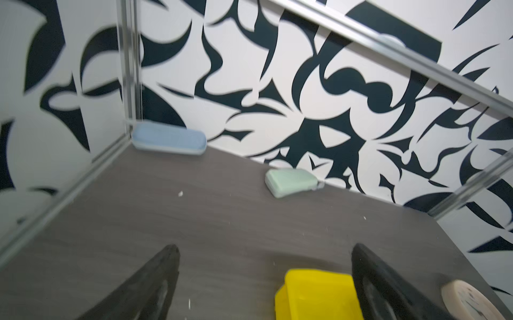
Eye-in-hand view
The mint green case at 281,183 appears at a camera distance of 0.516 m.
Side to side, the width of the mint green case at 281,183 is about 0.078 m.
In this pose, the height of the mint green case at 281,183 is 0.039 m.
